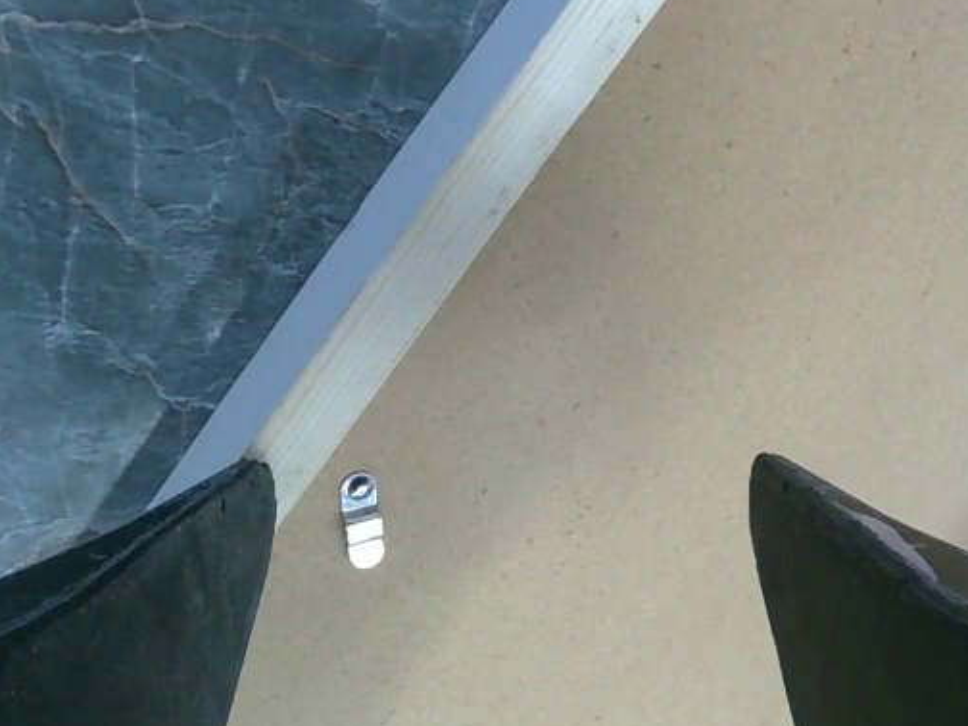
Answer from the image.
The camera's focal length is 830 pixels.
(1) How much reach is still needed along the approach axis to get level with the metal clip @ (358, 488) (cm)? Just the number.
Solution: 1.3
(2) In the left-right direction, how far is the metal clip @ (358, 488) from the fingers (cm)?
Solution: left 3.2
